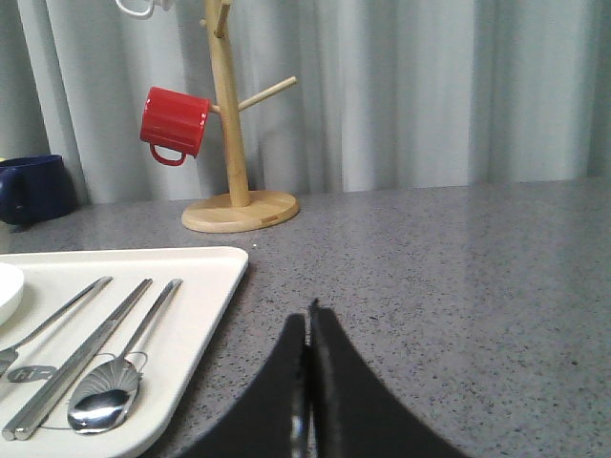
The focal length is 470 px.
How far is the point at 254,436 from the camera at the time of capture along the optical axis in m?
0.066

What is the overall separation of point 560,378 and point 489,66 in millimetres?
473

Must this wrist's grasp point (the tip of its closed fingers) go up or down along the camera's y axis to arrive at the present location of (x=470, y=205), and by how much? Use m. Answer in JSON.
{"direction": "up", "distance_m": 0.047}

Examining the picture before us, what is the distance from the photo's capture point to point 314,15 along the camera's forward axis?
0.627 metres

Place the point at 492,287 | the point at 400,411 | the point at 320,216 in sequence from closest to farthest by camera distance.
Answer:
the point at 400,411 < the point at 492,287 < the point at 320,216

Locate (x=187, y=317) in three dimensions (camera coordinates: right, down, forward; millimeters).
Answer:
(-88, 76, 362)

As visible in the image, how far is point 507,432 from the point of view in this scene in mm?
231

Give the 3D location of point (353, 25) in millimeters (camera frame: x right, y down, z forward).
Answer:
(66, -247, 607)

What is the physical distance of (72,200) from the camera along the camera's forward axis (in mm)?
684

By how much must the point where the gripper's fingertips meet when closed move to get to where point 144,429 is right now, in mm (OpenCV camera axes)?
(-81, 72, 116)

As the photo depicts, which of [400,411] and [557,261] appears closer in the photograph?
[400,411]

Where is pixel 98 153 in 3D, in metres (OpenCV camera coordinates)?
(-0.300, -0.096, 0.697)

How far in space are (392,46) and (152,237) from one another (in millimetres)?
395

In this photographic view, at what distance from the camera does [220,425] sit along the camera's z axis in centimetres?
7.0

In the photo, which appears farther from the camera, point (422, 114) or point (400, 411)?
point (422, 114)

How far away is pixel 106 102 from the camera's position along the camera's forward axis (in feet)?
2.222

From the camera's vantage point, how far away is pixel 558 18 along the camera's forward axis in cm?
59.1

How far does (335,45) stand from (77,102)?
371 mm

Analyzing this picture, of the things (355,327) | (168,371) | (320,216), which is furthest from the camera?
(320,216)

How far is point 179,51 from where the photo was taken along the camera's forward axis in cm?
62.7

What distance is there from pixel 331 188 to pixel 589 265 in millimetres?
364

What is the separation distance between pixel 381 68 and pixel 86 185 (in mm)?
463

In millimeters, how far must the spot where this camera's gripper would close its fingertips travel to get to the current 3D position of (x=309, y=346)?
22

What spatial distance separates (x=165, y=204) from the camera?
682mm

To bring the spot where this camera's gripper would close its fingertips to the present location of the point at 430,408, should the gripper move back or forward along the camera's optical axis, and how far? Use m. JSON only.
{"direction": "forward", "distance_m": 0.135}

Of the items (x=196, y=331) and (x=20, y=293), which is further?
(x=20, y=293)

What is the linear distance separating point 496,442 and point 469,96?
50.6cm
